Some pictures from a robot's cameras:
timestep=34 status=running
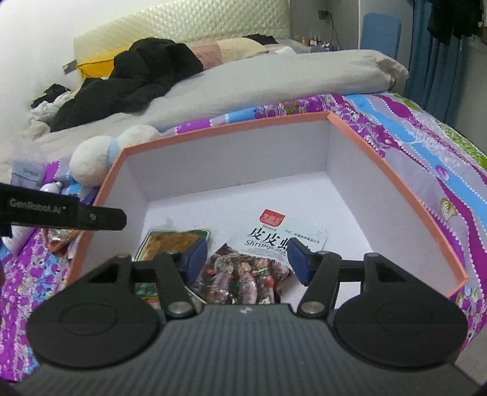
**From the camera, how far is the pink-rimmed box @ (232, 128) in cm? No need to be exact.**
32

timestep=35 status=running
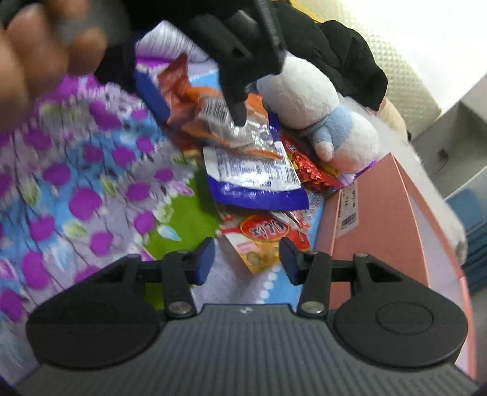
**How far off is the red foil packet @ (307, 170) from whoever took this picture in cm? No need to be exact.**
28

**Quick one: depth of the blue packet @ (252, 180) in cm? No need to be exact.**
21

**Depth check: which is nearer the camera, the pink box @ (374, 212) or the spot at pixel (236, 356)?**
spot at pixel (236, 356)

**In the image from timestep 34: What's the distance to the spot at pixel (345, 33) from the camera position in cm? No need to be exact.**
142

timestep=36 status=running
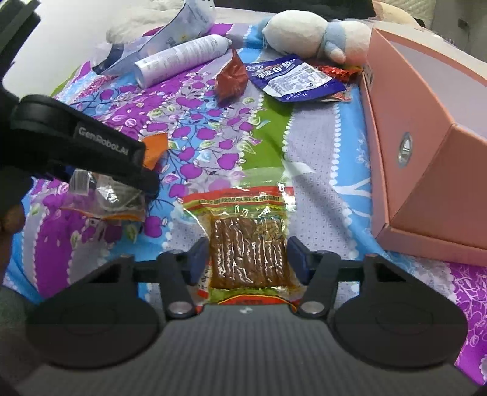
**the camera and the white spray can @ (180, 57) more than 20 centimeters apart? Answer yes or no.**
Yes

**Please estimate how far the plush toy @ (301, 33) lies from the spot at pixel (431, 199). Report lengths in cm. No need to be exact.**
37

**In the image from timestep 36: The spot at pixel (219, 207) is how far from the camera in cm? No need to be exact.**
16

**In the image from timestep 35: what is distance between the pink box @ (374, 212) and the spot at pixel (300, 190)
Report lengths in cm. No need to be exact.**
8

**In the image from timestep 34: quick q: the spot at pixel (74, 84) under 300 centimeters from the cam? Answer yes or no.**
Yes

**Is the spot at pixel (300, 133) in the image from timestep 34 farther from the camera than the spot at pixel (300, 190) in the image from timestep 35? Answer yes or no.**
Yes

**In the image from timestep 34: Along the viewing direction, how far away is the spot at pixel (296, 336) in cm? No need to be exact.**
4

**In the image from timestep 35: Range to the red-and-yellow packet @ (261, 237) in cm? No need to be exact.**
19

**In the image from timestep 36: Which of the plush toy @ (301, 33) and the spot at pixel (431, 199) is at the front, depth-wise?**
spot at pixel (431, 199)

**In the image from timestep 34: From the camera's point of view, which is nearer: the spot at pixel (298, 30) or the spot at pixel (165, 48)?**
spot at pixel (165, 48)

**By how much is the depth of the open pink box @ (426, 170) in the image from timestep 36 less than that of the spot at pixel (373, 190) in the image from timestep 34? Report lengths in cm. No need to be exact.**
15

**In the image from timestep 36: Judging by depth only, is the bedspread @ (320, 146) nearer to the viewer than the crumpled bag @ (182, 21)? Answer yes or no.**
Yes

